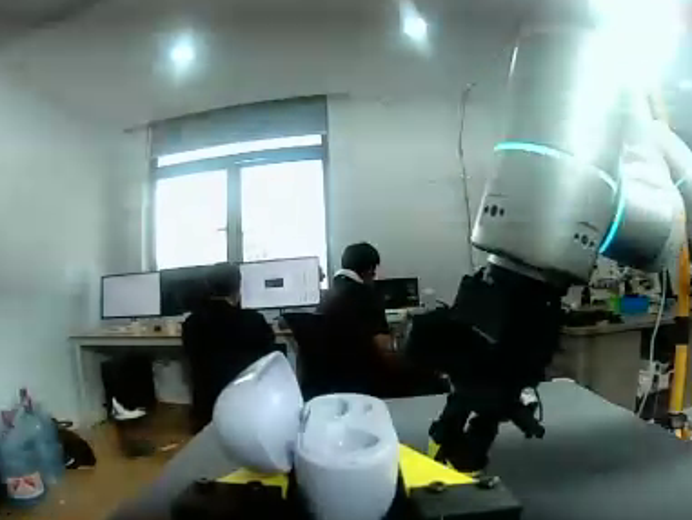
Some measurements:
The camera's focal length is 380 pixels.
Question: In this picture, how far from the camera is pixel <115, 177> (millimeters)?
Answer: About 2952 millimeters from the camera.

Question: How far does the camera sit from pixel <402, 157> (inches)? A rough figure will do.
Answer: 116 inches.

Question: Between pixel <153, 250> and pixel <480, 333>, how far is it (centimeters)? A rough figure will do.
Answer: Close to 334 centimeters.

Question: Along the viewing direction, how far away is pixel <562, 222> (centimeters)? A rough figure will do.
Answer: 21 centimeters from the camera.

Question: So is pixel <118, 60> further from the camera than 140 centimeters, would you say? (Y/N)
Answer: Y

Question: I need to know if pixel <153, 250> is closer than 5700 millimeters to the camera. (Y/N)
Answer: Y

